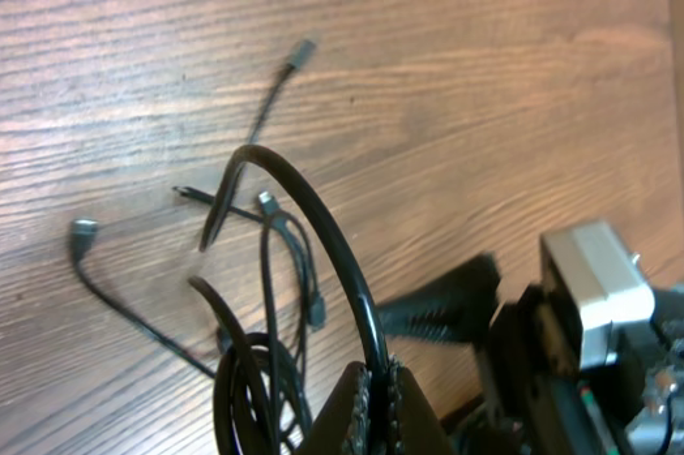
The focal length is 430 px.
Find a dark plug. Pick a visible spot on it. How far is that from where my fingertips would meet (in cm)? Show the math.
Where the fingertips would meet: pixel (380, 385), depth ~ 9.5 cm
Dark plug: pixel (84, 226), depth ~ 27.3 cm
Forward = object depth - fingertip depth = 27.3 - 9.5 = 17.8 cm
Right of the fingertips ~ -19.4 cm
Down from the fingertips ~ -4.0 cm
Total distance = sqrt(forward**2 + right**2 + down**2) = sqrt(17.8**2 + (-19.4)**2 + (-4.0)**2) = 26.6 cm
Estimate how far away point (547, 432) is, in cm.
17.3
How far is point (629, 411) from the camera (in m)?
0.158
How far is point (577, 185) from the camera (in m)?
0.558
